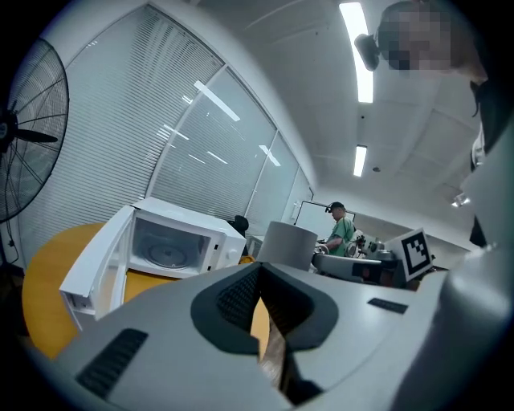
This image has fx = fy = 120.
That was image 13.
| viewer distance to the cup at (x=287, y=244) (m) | 0.15 |
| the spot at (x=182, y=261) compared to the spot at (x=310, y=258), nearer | spot at (x=310, y=258) |
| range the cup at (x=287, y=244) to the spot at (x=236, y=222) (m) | 1.08 |
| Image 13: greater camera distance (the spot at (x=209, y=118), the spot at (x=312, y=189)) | spot at (x=312, y=189) |
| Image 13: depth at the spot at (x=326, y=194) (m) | 3.96 |
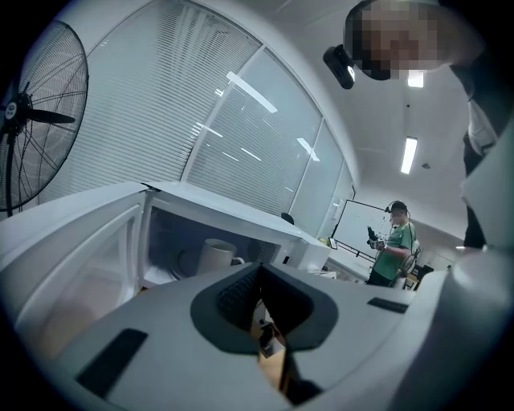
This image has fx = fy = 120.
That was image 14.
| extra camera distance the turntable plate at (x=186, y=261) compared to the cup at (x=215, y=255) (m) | 0.08 |
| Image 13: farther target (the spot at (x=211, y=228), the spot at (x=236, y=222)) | spot at (x=236, y=222) |
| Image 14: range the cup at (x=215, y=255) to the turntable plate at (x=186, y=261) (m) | 0.16 |
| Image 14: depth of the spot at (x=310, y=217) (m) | 1.69 |
